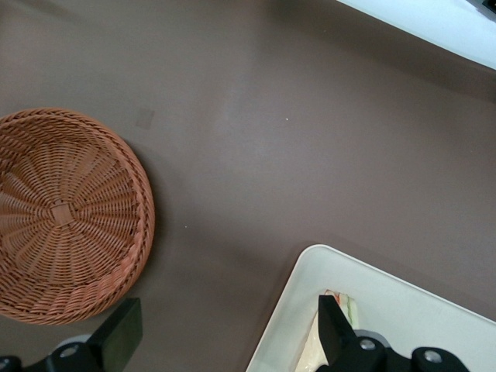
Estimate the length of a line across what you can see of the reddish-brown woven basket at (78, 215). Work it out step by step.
Physical size ≈ 27.9 cm
Edge pixels: (77, 113), (77, 319)
Apparent size = 319 - 113 = 206 px
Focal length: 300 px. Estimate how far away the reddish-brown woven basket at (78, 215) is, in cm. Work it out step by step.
Depth = focal length × physical size / apparent size = 300 × 27.9 / 206 = 40.6 cm
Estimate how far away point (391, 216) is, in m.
0.45
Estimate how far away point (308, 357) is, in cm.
45.4
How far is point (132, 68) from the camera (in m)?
0.46
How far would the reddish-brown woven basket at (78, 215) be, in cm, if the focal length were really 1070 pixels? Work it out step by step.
Depth = focal length × physical size / apparent size = 1070 × 27.9 / 206 = 144.9 cm
